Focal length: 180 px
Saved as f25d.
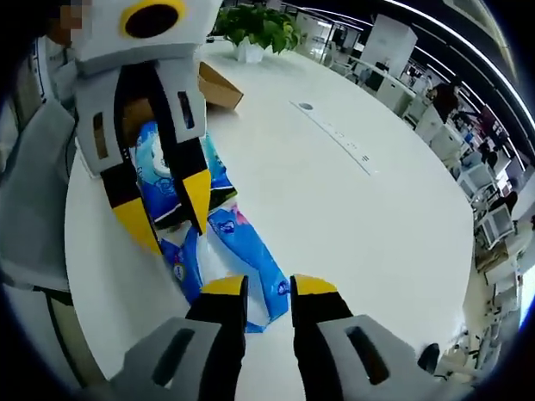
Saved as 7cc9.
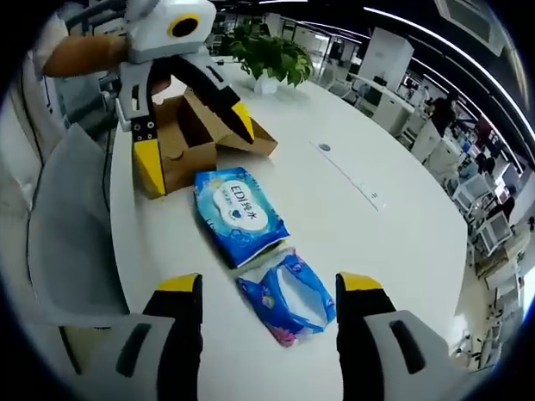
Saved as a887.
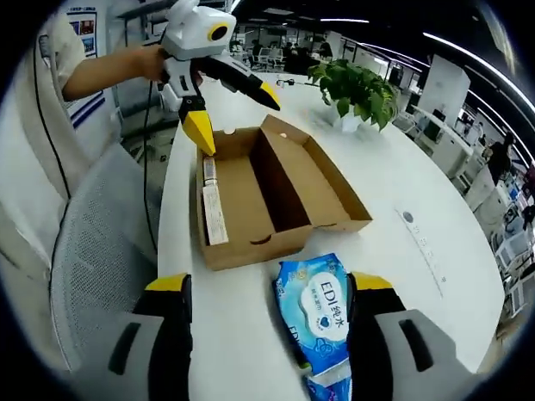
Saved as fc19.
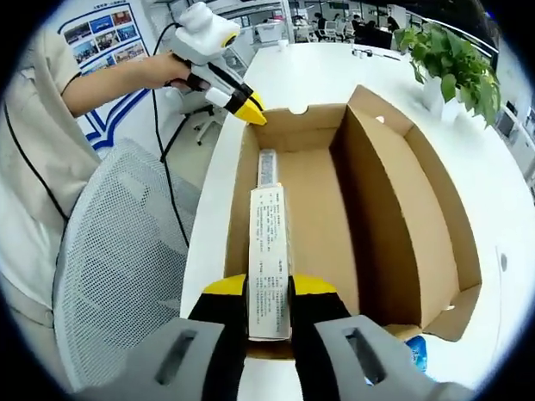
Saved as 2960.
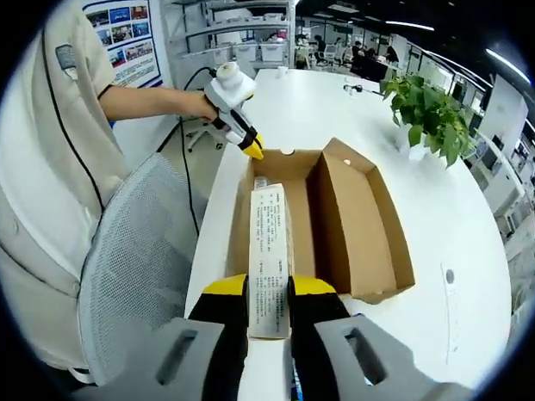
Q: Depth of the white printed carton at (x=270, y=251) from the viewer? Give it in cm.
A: about 12.0 cm
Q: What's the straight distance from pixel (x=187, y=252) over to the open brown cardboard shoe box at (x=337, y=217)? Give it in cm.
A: about 31.1 cm
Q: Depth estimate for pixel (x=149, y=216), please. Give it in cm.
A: about 28.2 cm
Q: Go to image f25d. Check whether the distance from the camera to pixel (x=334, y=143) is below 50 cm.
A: yes
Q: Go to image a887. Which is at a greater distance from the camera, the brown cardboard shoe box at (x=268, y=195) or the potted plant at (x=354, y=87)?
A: the potted plant
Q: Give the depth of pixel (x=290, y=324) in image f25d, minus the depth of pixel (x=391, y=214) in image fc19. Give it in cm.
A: 2.5 cm
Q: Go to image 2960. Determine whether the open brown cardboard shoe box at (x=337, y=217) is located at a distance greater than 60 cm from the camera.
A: no
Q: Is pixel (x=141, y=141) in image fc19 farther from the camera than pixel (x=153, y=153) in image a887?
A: no
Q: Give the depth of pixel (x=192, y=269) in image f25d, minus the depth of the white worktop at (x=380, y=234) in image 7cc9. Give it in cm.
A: -22.4 cm
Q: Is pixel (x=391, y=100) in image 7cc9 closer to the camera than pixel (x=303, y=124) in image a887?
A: no
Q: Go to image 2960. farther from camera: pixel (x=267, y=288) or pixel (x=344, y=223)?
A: pixel (x=344, y=223)
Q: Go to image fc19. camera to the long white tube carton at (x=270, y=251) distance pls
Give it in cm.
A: about 11.9 cm
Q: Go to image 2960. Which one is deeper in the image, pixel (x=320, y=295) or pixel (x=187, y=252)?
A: pixel (x=187, y=252)
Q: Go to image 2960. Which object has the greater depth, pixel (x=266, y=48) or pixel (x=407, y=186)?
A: pixel (x=266, y=48)
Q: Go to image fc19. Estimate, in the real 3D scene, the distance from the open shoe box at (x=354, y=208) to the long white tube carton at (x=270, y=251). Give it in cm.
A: about 15.8 cm
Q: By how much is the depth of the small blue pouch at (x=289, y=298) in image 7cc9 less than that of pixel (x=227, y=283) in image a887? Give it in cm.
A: 6.1 cm
